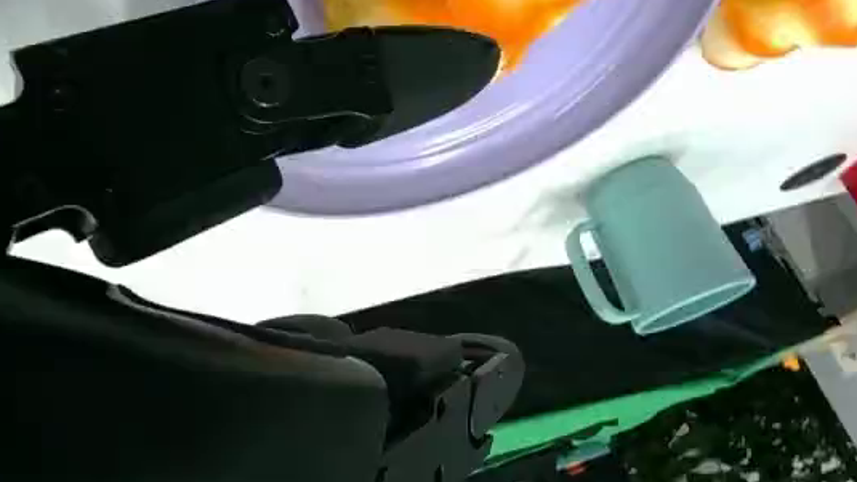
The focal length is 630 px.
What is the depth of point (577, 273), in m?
0.398
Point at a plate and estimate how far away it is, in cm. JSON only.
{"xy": [598, 61], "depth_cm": 26.1}
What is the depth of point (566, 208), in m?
0.432
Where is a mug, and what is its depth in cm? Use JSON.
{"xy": [676, 269], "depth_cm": 37.8}
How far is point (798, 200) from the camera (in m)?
0.604
